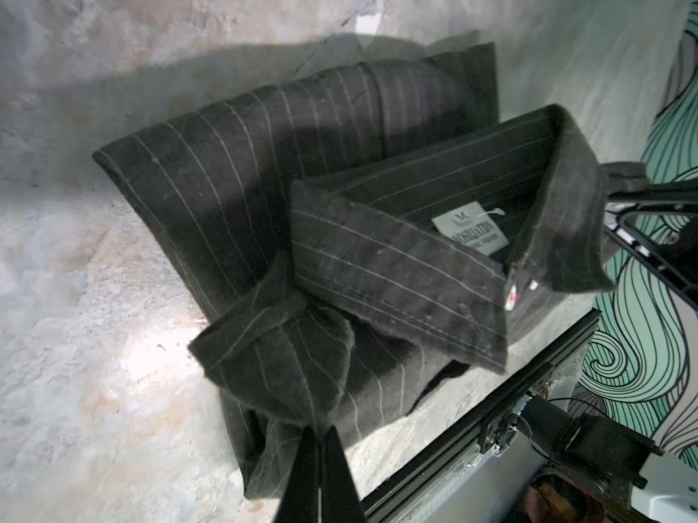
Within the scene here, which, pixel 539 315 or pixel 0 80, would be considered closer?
pixel 0 80

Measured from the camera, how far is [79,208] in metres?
0.11

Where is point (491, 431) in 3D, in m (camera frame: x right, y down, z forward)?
(0.207, 0.236, 0.455)

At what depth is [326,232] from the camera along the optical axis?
118 millimetres

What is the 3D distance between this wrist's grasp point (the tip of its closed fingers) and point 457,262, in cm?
8.1

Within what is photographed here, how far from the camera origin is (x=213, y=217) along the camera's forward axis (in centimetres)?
12.2

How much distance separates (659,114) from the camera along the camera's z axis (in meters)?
0.50

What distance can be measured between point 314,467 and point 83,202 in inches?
5.12

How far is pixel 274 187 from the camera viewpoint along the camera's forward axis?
0.14 metres

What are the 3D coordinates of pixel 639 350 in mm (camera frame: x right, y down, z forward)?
(558, 162, 636)

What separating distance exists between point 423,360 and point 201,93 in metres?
0.15

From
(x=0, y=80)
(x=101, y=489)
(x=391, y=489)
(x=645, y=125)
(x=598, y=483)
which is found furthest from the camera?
(x=645, y=125)

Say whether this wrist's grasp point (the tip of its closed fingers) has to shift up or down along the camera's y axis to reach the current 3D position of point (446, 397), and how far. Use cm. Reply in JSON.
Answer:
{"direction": "down", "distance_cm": 9.8}

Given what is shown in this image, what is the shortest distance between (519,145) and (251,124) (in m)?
0.14

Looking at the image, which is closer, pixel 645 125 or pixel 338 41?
pixel 338 41

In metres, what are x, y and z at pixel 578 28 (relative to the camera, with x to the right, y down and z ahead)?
(0.206, -0.199, 0.299)

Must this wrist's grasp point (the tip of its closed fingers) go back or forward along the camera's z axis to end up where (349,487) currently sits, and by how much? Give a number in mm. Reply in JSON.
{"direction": "back", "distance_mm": 26}

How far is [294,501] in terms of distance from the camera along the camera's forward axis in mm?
61

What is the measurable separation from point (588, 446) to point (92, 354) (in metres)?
0.56

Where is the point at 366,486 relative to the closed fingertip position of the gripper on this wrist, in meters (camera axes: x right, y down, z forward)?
(0.028, 0.170, 0.217)

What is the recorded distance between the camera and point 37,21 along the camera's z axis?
0.297ft

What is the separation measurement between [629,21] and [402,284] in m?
0.43

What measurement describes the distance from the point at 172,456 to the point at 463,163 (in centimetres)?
22.9

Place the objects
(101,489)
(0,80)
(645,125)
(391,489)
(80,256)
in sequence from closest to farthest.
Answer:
(0,80), (80,256), (101,489), (391,489), (645,125)

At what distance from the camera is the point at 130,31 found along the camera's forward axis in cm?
10.6

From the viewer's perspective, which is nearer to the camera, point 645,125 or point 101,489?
point 101,489

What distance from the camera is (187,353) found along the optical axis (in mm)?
153
